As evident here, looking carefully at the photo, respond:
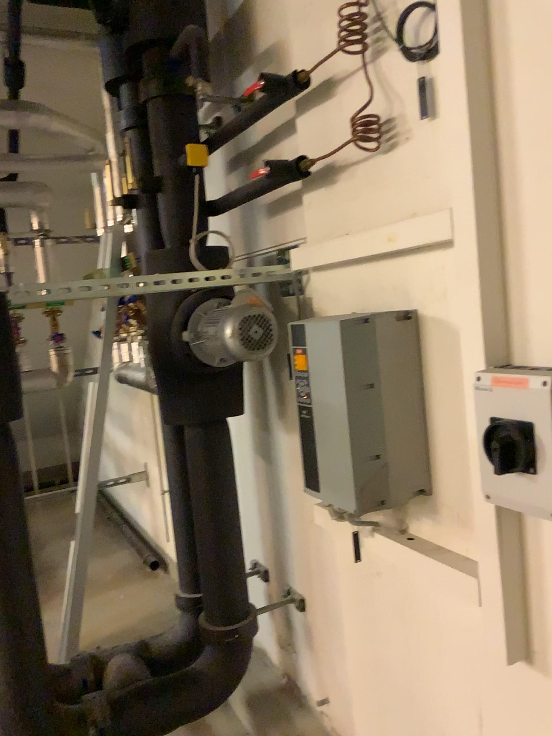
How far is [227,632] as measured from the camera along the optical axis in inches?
79.9

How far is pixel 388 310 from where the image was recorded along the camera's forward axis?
55.4 inches

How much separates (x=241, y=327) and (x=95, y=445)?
7.04 ft

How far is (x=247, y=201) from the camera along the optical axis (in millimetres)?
1829

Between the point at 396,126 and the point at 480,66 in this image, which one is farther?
the point at 396,126

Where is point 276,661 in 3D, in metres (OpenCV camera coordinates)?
(0.00, 1.19, 2.40)

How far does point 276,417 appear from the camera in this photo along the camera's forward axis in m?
2.17

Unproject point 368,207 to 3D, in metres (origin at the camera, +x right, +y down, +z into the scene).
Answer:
(0.22, -0.36, 1.45)

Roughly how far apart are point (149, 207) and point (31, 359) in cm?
171

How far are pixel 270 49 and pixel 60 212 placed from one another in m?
2.29

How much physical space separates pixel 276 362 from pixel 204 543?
25.5 inches

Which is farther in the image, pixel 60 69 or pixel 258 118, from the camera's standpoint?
pixel 60 69

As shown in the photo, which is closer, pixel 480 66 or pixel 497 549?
pixel 480 66

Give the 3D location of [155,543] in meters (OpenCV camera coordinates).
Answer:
(-0.76, 1.16, 3.87)

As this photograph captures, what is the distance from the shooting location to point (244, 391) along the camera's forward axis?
231 centimetres

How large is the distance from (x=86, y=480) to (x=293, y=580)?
1.64 metres

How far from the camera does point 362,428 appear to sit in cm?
128

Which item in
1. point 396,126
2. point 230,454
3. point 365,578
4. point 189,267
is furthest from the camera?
point 230,454

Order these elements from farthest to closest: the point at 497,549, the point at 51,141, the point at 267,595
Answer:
the point at 51,141 → the point at 267,595 → the point at 497,549

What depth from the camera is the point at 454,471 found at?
129 centimetres

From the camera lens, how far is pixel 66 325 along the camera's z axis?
14.8 feet

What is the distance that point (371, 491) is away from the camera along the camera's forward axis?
1293mm

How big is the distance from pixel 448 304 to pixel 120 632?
2182mm
